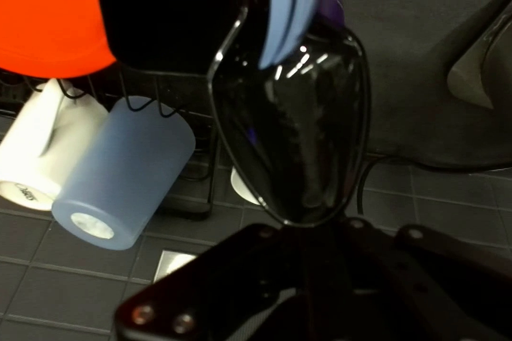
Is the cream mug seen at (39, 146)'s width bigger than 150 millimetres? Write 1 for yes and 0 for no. 0
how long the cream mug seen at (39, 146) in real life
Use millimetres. 106 millimetres.
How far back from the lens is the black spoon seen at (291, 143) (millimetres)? 115 millimetres.
